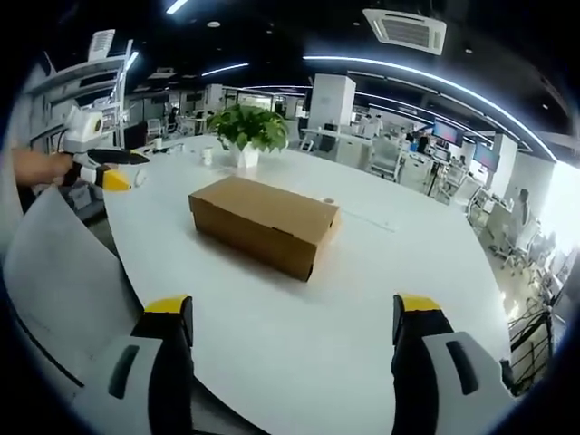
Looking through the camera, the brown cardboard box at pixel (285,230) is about 0.307 m away.
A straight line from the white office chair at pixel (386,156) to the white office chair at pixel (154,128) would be 5.917 m long.
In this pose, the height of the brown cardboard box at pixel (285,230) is 0.093 m.
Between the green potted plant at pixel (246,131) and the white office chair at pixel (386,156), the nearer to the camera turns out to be the green potted plant.
